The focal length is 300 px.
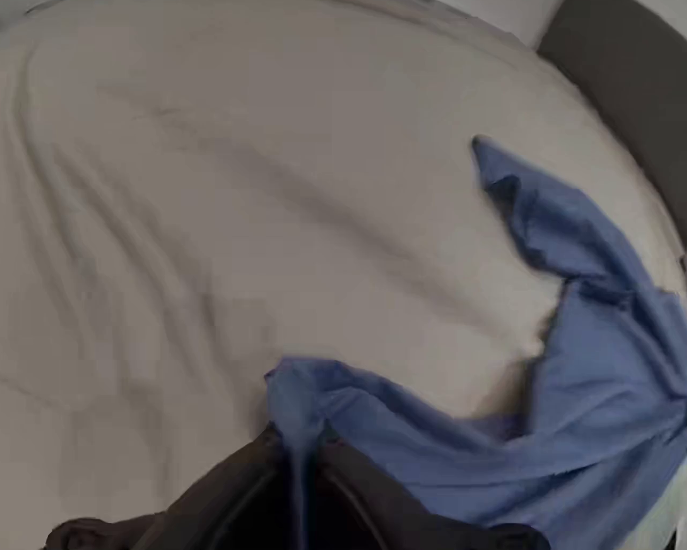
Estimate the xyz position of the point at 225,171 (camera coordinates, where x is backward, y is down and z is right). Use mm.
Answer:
(-175, -66, -73)

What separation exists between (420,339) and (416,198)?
0.102 meters

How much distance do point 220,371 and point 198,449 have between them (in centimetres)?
3.7

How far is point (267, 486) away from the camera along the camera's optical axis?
6.8 centimetres

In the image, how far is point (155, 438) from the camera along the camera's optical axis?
10.2 centimetres

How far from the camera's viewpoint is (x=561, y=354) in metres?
0.181

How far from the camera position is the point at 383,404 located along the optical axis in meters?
0.138

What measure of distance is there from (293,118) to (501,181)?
0.603ft

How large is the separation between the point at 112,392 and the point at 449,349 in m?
0.175

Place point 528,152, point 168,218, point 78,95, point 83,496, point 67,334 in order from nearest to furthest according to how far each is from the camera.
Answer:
point 83,496 < point 67,334 < point 168,218 < point 78,95 < point 528,152

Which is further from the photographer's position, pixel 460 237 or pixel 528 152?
pixel 528 152

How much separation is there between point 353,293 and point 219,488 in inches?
4.58

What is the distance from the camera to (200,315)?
0.133 m

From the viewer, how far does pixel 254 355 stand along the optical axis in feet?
0.433

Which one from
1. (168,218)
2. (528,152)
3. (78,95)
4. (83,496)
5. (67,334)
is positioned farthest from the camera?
(528,152)

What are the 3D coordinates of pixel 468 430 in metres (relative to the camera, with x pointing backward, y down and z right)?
(-0.139, 0.080, 0.068)

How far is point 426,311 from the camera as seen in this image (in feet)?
0.554

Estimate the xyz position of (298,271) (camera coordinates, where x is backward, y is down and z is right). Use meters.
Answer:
(-0.158, -0.002, -0.023)

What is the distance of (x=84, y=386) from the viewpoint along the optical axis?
0.326ft

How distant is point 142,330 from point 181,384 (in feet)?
0.109

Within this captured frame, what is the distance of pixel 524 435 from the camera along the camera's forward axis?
14.7 cm

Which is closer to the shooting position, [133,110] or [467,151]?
[133,110]
